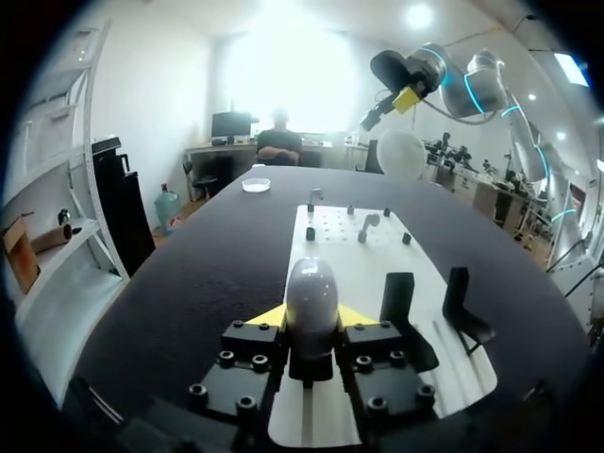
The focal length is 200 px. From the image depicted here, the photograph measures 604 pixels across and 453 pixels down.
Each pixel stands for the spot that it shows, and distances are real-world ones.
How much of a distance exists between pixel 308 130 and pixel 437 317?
2554mm

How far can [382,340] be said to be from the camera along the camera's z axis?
6.6cm

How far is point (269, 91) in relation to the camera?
217.6 centimetres

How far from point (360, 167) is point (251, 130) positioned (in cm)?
144.3

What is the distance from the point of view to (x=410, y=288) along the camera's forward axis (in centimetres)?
11.6

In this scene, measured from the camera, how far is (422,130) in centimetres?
233.0

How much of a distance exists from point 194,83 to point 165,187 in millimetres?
1520

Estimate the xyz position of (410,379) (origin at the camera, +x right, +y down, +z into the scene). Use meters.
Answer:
(0.034, 0.051, 0.047)

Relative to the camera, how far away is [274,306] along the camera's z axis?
0.15 meters

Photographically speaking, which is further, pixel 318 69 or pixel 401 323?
pixel 318 69

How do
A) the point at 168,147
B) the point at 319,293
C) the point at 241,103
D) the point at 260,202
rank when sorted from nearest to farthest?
1. the point at 319,293
2. the point at 260,202
3. the point at 168,147
4. the point at 241,103

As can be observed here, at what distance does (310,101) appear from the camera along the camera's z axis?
2246mm

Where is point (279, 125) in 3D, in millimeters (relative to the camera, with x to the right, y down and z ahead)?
(-301, -1009, 1706)

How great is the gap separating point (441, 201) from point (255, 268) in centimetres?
47.5

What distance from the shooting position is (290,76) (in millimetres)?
2071

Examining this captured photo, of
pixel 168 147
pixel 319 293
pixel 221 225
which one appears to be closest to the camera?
pixel 319 293

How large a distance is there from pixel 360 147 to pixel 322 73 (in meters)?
1.25

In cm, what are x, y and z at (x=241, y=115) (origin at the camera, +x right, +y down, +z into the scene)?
(-88.0, -145.1, 208.5)

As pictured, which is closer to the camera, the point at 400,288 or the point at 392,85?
the point at 400,288

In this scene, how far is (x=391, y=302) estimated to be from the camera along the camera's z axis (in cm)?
11.3

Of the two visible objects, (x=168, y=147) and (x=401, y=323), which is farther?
(x=168, y=147)

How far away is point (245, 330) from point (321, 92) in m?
2.83

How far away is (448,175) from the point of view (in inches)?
65.50
